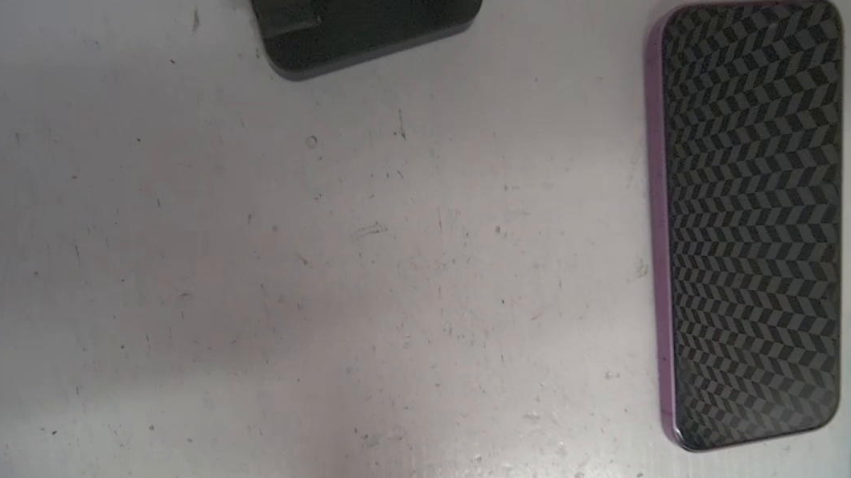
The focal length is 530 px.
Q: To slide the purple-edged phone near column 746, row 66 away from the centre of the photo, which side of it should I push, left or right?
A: Left
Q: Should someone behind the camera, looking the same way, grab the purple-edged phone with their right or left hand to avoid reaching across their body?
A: Right
